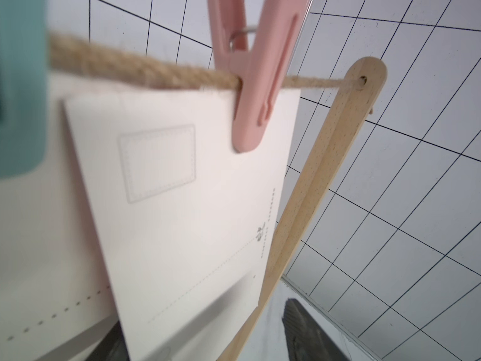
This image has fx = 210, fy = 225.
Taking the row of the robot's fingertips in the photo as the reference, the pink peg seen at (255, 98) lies above it.
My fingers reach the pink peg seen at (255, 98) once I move 1.4 centimetres right, 8.2 centimetres up and 0.5 centimetres forward.
